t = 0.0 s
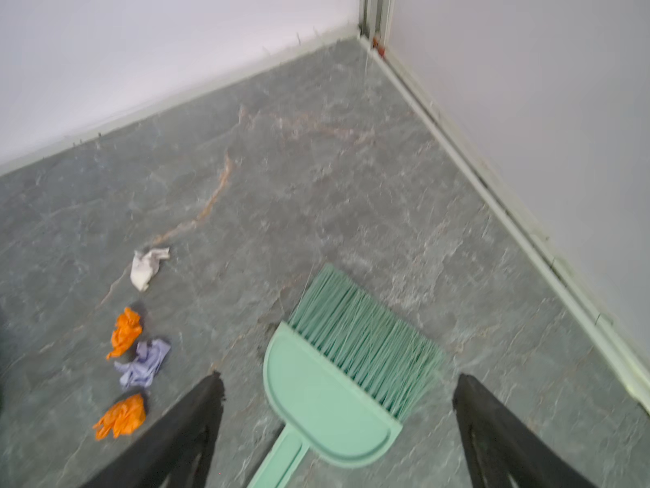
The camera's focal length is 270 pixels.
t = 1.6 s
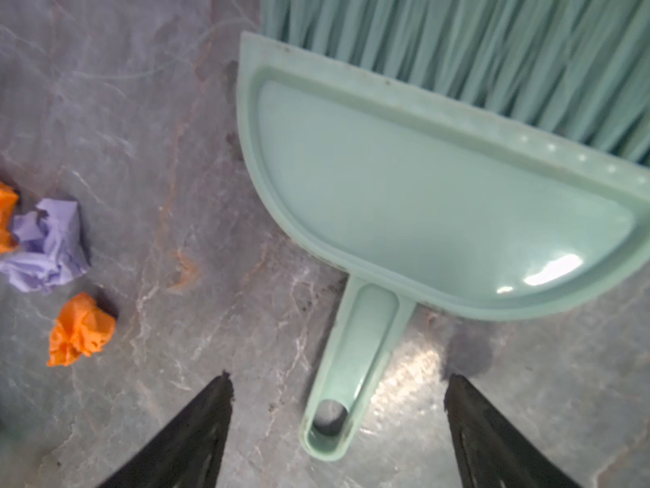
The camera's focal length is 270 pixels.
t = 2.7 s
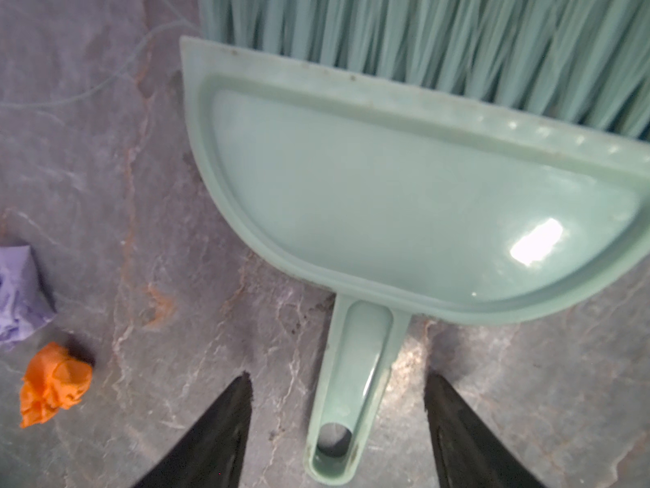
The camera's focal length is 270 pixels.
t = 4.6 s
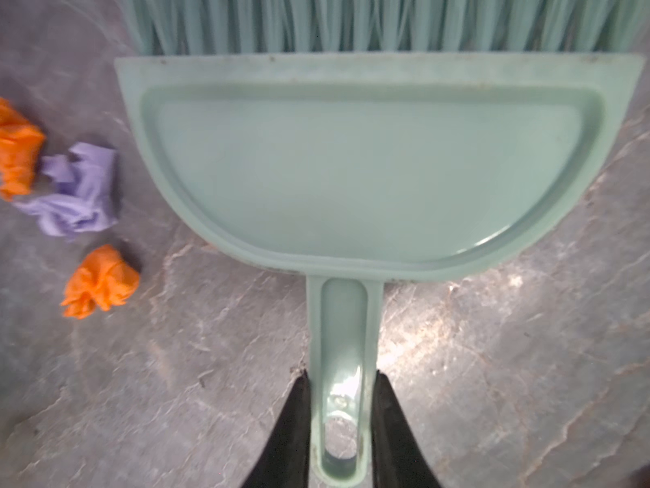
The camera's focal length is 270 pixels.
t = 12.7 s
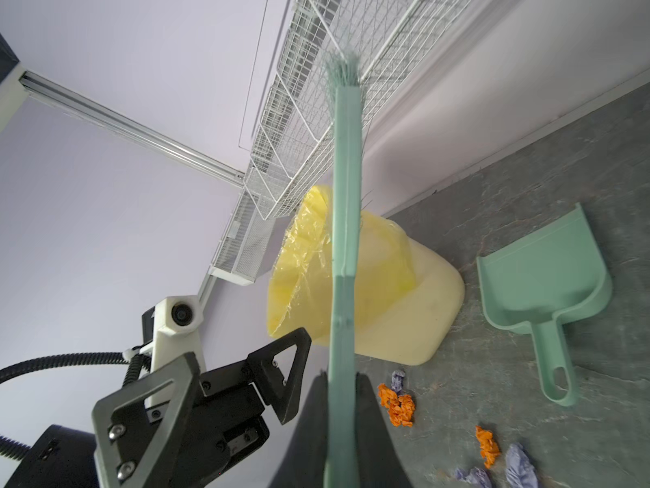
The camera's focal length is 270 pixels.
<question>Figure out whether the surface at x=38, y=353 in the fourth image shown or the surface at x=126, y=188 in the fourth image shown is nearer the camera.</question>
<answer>surface at x=126, y=188 in the fourth image shown</answer>
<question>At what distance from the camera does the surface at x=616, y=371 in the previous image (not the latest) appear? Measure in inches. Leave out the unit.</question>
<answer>4.3</answer>
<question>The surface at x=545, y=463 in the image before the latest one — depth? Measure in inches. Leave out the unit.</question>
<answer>5.0</answer>
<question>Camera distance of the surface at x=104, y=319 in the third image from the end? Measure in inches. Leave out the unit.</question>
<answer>4.5</answer>
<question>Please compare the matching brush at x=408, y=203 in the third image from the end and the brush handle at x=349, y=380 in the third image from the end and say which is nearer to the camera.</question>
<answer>matching brush</answer>
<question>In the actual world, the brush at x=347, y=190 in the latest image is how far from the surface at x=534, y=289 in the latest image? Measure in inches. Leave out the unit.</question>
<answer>14.2</answer>
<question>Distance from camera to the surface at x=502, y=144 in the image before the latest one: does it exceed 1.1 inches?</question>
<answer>yes</answer>
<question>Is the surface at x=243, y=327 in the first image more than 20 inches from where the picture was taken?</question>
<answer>no</answer>
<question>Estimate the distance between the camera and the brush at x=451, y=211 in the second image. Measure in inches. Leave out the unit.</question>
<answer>3.1</answer>
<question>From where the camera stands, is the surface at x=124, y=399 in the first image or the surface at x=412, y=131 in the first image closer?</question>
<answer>surface at x=124, y=399 in the first image</answer>
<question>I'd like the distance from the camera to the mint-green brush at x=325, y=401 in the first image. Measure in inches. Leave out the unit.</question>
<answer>8.8</answer>
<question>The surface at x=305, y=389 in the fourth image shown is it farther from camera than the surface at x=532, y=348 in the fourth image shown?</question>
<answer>no</answer>
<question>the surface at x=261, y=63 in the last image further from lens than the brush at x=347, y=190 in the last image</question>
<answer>yes</answer>
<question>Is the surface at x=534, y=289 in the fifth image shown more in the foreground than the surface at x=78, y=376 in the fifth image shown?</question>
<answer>yes</answer>
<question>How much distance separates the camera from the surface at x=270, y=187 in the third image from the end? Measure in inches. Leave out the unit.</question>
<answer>3.0</answer>
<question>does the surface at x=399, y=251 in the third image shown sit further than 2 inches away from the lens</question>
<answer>yes</answer>
